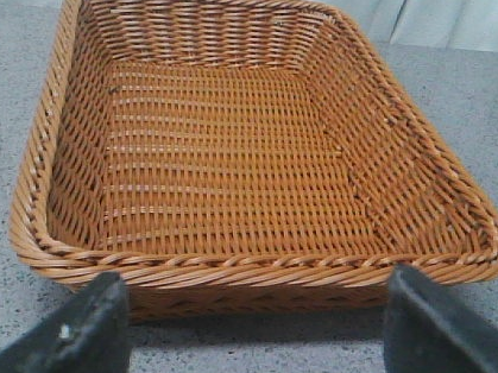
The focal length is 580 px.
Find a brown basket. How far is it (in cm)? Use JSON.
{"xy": [268, 267], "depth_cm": 25.6}
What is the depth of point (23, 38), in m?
0.529
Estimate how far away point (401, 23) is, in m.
0.657
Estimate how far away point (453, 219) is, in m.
0.328
